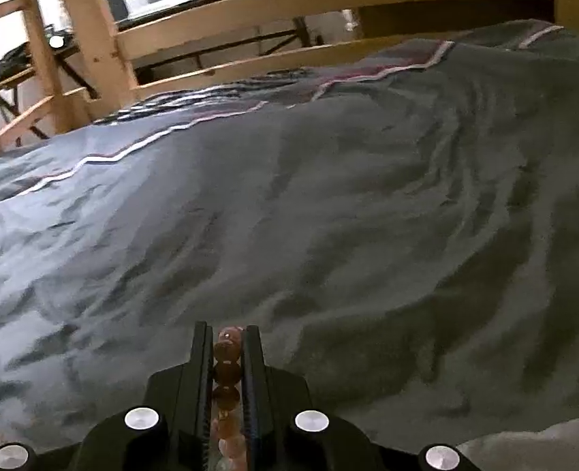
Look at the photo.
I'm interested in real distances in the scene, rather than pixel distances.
distance from pixel (227,359) to pixel (136,240)? Reply in plain English. My estimate is 356 millimeters.
Pixel (18,19) or pixel (159,7): which one is farther away from the camera? Reply in plain English. Looks like pixel (18,19).
Guess how far pixel (227,359) is from the lens. Reply in plain English. Approximately 117 millimeters.
